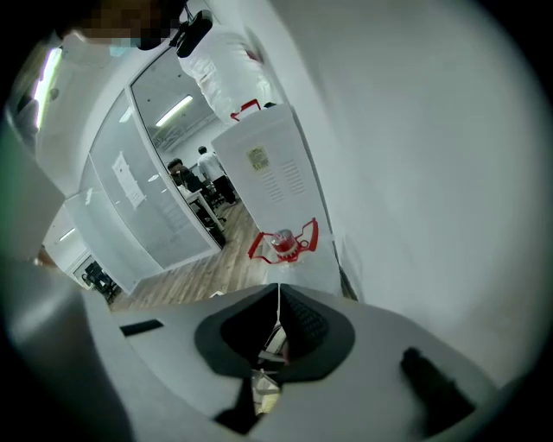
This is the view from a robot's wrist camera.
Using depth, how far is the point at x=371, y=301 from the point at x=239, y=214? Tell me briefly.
roughly 95.9 in
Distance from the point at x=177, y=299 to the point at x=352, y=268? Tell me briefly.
About 65.4 in apart.
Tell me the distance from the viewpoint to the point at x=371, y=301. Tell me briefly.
Estimated at 11.7 in.
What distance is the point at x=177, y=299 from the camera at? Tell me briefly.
42.6 in.
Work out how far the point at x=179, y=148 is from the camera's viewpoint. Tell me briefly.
123.0 in from the camera.
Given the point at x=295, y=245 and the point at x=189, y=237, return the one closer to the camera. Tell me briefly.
Pretty sure it's the point at x=295, y=245.
